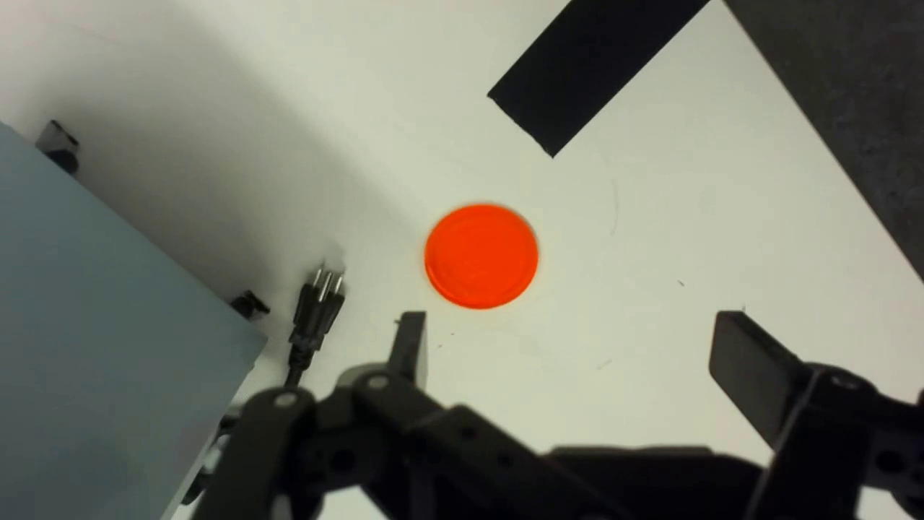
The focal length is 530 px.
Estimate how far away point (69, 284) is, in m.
0.204
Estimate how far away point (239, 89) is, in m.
0.271
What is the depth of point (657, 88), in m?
0.273
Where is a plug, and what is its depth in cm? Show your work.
Location: (312, 322)
Edges: (288, 364), (335, 270)
Size in the image = sqrt((335 - 288)^2 + (364 - 270)^2) = 105 px
Physical size: about 6.5 cm
Distance from the camera = focal length * physical size / size in the image = 530 * 6.5 / 105 = 32.8 cm
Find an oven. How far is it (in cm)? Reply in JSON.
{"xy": [108, 325], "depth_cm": 20.8}
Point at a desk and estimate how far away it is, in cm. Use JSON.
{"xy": [635, 245], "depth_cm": 31.2}
